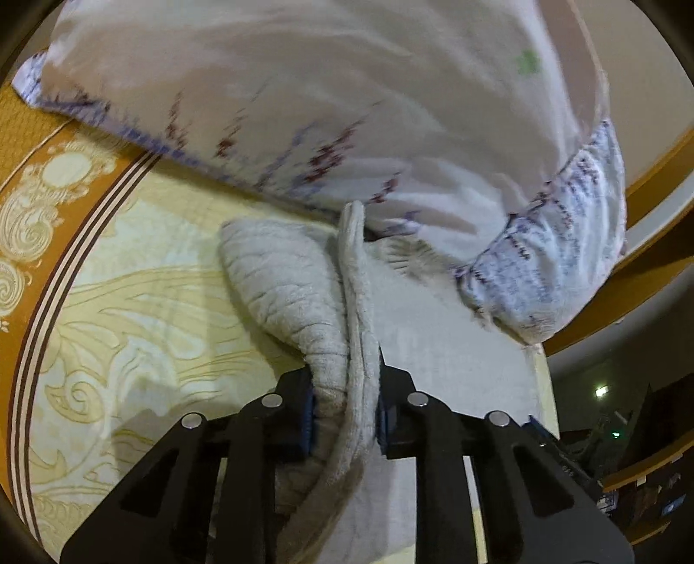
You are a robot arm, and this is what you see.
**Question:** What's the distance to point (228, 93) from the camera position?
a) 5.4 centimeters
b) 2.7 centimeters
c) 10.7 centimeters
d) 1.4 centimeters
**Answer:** c)

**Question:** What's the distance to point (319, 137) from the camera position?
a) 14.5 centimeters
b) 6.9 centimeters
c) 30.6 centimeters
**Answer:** a)

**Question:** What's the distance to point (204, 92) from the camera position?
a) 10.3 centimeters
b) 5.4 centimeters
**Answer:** a)

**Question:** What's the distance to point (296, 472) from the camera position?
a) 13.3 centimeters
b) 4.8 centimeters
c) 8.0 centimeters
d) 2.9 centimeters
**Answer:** c)

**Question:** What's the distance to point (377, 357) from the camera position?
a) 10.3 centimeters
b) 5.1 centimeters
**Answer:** a)

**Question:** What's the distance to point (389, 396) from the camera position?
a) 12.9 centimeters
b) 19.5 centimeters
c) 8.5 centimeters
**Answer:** c)

